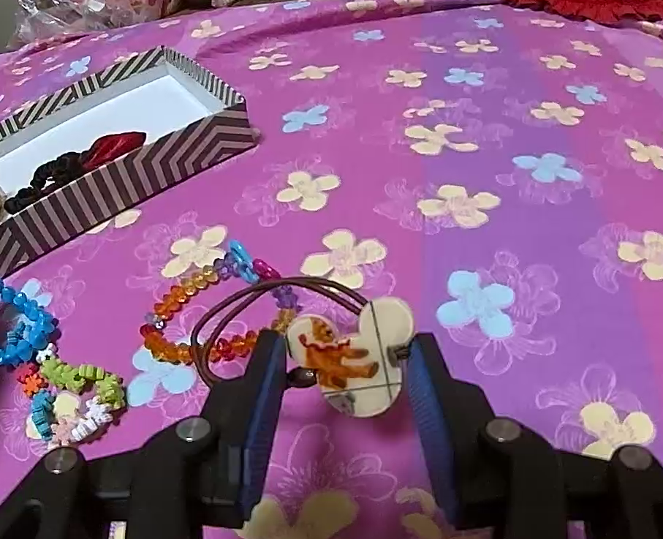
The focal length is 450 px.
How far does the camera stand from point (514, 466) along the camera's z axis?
0.07 meters

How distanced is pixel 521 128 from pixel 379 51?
0.20 metres

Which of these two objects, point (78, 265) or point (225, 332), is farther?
point (78, 265)

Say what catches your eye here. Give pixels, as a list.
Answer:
- brown hair tie [245,315]

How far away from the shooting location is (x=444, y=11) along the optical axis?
1.682 feet

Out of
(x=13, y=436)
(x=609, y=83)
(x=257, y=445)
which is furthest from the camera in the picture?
(x=609, y=83)

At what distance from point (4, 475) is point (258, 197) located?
0.708 feet

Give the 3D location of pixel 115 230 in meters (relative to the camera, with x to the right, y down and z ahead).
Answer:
(-0.141, -0.023, 0.266)

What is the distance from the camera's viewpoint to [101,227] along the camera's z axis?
272 millimetres

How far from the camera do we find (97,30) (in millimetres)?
782

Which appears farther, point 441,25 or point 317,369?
point 441,25

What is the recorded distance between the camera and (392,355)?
4.86 inches

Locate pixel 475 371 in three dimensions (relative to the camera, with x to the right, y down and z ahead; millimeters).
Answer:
(59, 42, 174)

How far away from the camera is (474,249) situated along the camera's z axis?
0.22 m

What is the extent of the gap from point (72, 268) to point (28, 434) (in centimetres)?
11.2

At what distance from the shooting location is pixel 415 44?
424mm

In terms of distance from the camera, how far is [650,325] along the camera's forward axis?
6.73 inches

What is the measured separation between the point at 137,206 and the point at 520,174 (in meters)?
0.25
